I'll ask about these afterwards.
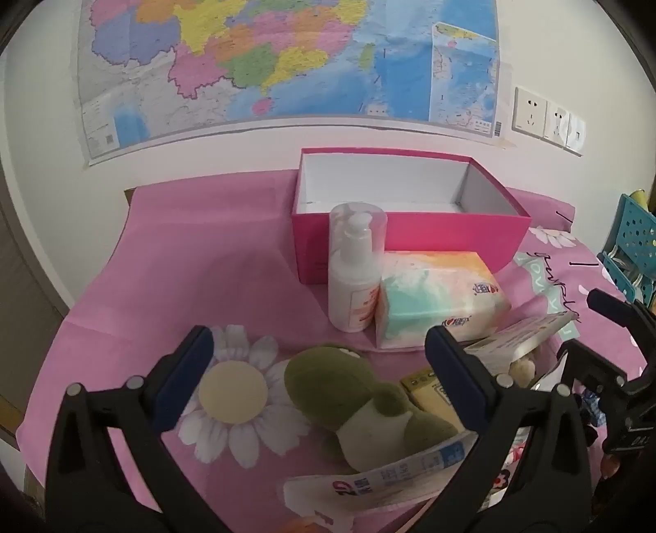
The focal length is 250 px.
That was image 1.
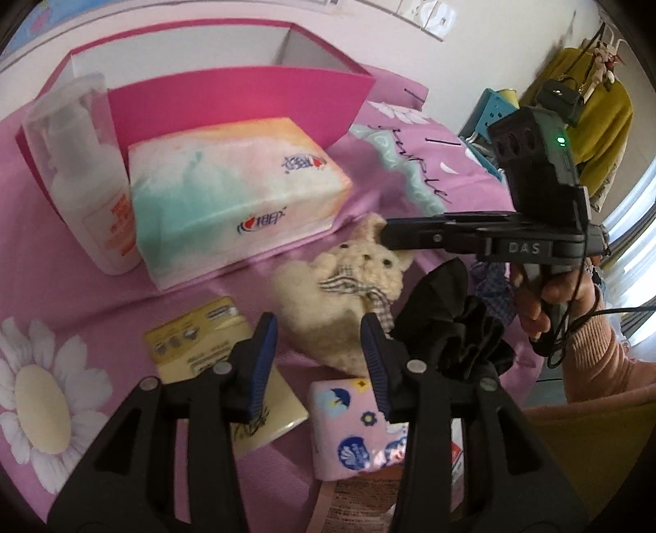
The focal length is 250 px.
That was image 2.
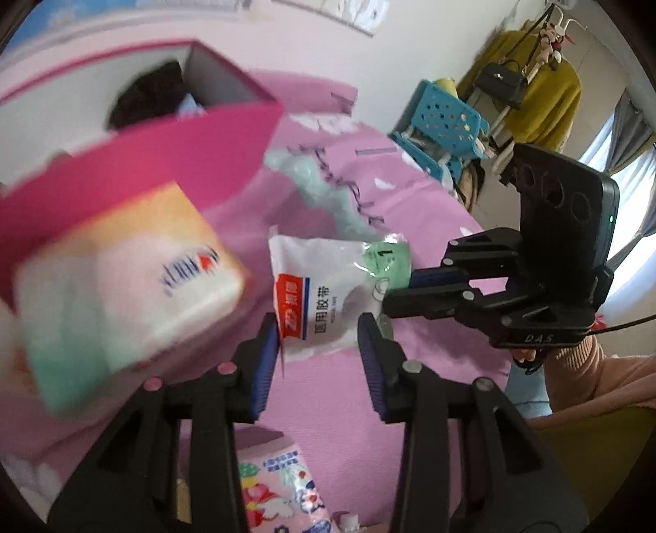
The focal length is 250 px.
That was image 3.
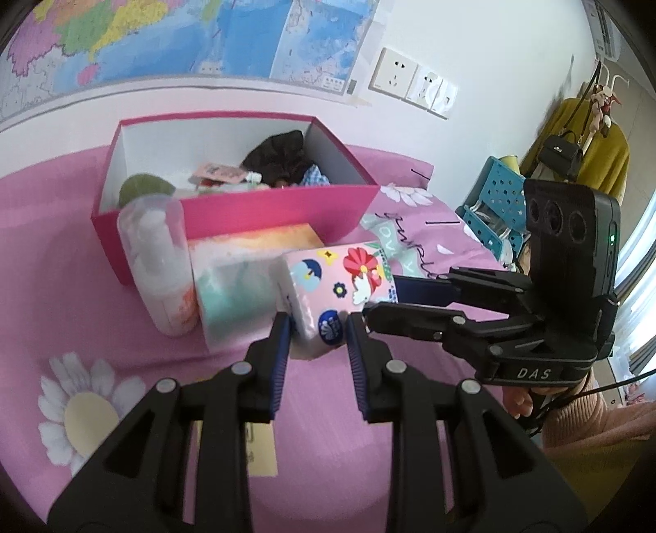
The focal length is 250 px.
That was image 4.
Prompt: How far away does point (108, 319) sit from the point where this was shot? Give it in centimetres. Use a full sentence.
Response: The camera sees point (108, 319) at a depth of 16.5 centimeters.

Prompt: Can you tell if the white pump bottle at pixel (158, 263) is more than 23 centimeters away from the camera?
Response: No.

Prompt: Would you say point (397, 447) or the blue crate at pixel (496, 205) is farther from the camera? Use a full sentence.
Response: Comparing how far point (397, 447) and the blue crate at pixel (496, 205) are from the camera, the farther is the blue crate at pixel (496, 205).

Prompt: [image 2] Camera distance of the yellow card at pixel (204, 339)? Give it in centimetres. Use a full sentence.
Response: The yellow card at pixel (204, 339) lies at roughly 10.2 centimeters from the camera.

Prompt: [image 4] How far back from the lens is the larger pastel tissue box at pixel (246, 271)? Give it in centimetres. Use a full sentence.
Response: Looking through the camera, the larger pastel tissue box at pixel (246, 271) is about 18.3 centimeters away.

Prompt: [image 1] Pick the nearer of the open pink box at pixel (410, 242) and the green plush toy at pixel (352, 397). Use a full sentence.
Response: In the comparison between the open pink box at pixel (410, 242) and the green plush toy at pixel (352, 397), the closer to the camera is the green plush toy.

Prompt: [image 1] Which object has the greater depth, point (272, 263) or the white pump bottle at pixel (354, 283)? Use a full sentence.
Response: Comparing point (272, 263) with the white pump bottle at pixel (354, 283), the object at greater depth is point (272, 263).

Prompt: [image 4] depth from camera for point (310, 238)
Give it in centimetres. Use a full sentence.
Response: The distance from the camera to point (310, 238) is 23.6 centimeters.

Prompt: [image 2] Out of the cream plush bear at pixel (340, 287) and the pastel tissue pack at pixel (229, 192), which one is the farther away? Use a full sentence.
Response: Between the cream plush bear at pixel (340, 287) and the pastel tissue pack at pixel (229, 192), the greater distance from the camera belongs to the cream plush bear.

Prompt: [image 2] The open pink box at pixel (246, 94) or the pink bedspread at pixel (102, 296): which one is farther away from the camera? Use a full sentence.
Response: Of the open pink box at pixel (246, 94) and the pink bedspread at pixel (102, 296), the one with the larger depth is the open pink box.

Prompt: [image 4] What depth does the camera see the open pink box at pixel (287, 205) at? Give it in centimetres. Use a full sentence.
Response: The estimated depth of the open pink box at pixel (287, 205) from the camera is 22.3 centimeters.

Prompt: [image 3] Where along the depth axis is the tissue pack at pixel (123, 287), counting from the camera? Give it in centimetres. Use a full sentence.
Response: The z-distance from the camera to the tissue pack at pixel (123, 287) is 8.8 centimeters.

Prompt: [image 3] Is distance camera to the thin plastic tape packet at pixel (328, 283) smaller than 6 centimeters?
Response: No.

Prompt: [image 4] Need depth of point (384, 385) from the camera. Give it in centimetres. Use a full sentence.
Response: From the lens, point (384, 385) is about 7.3 centimeters away.

